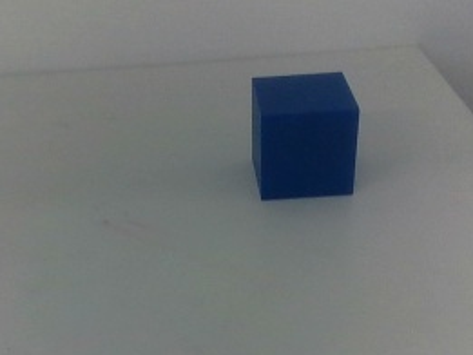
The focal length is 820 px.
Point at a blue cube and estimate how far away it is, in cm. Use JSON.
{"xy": [303, 102], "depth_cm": 43.0}
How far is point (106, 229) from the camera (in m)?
0.436
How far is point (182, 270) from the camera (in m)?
0.400
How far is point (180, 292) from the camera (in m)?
0.385
